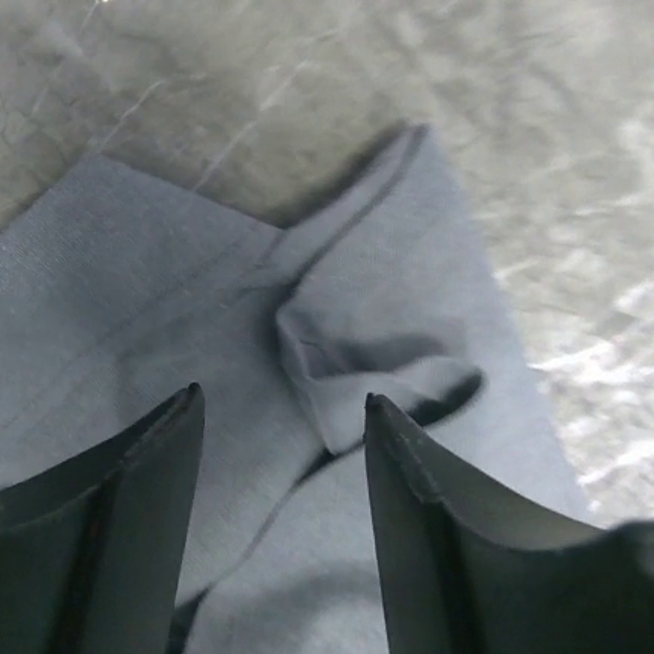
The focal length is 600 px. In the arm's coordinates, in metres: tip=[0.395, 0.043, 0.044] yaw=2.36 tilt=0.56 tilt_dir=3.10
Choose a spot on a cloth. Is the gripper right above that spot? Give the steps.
Cloth: at (131, 290)
Spot straight below the gripper: (241, 344)
Offset right in the picture ~ -0.028 m
Offset up in the picture ~ 0.023 m
Picture right, in the arm's axes = (cos(yaw), sin(yaw)) = (cos(2.36), sin(2.36)) = (-0.710, 0.704)
Picture up, in the arm's axes = (-sin(yaw), cos(yaw)) = (-0.704, -0.710)
Move = offset right * picture right + offset up * picture up = -0.028 * (-0.710, 0.704) + 0.023 * (-0.704, -0.710) = (0.004, -0.036) m
Goal = tip + move = (0.395, 0.043) + (0.004, -0.036) = (0.399, 0.007) m
Distance to move = sqrt(0.004**2 + (-0.036)**2) = 0.036 m
Lined up (within 0.02 m)? 0.036 >= 0.02, so no
